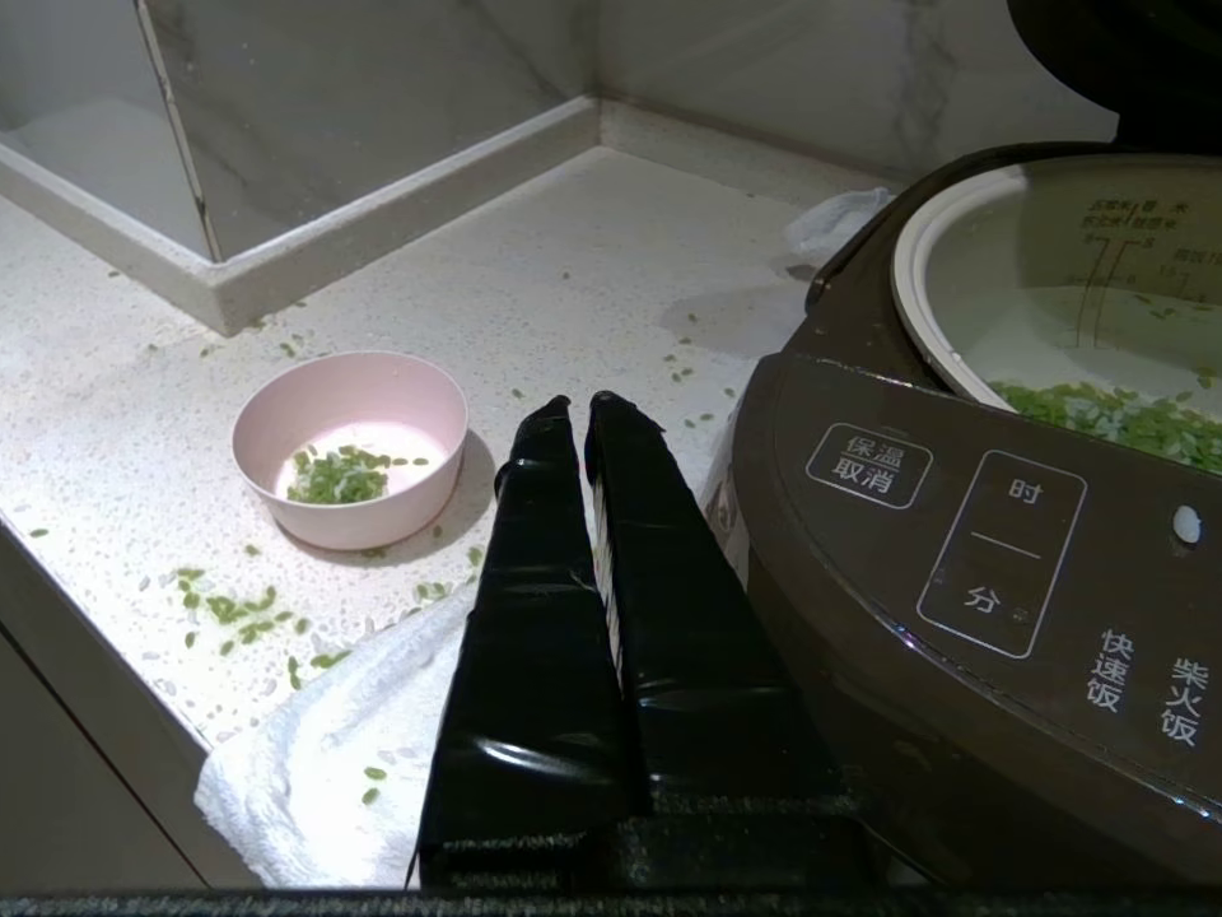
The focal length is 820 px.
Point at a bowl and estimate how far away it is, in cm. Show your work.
Pixel: (368, 399)
Endpoints: (233, 450), (461, 450)
Apparent size = 461 − 233 = 228 px
True size ≈ 11.6 cm
Depth = focal length × true size / apparent size = 820 × 11.6 / 228 = 41.7 cm
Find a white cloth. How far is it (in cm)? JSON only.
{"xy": [284, 785], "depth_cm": 31.4}
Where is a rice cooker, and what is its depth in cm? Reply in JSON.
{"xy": [1048, 606], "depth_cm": 14.7}
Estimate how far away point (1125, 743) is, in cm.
13.0
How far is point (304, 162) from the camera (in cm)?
54.4
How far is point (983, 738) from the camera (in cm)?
13.6
